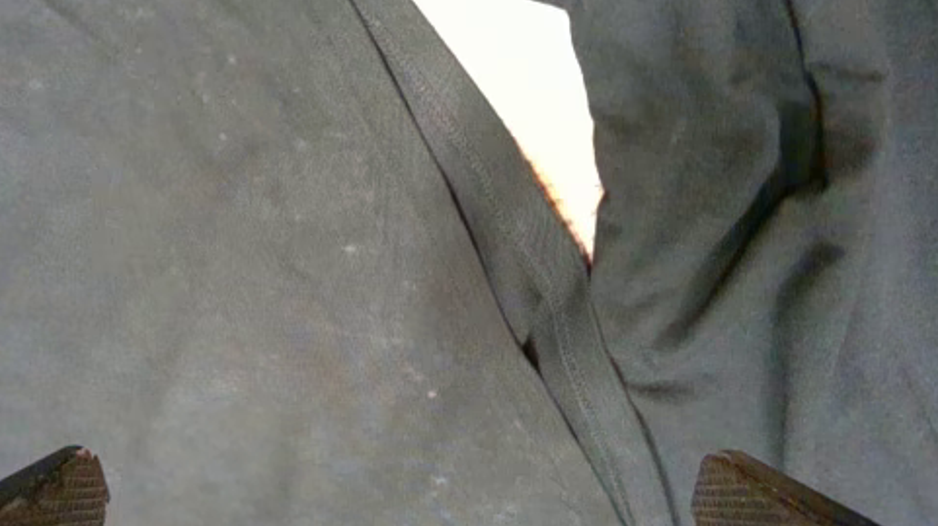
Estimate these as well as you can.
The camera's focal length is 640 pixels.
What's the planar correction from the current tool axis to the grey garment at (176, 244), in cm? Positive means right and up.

(-10.0, -4.4)

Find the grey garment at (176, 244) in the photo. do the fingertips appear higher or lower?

lower

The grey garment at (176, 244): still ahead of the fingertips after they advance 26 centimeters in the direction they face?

nope

